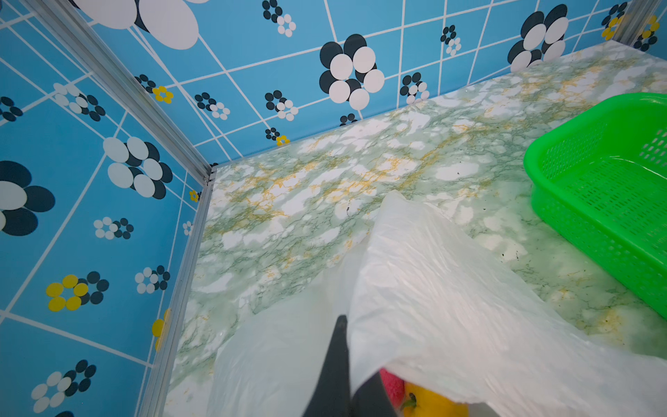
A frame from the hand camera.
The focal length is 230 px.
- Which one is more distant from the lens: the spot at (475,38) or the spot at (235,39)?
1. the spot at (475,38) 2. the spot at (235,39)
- 1. the spot at (475,38)
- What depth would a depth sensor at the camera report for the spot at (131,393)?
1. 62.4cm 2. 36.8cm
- 2. 36.8cm
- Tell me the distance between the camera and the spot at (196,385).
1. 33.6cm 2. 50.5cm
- 1. 33.6cm
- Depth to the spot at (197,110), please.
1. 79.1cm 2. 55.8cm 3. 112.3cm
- 2. 55.8cm
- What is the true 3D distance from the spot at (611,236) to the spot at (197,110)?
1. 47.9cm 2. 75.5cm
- 2. 75.5cm
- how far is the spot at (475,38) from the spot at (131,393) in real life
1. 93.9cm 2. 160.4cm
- 1. 93.9cm
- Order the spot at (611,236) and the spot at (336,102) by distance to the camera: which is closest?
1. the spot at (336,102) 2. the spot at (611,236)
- 2. the spot at (611,236)
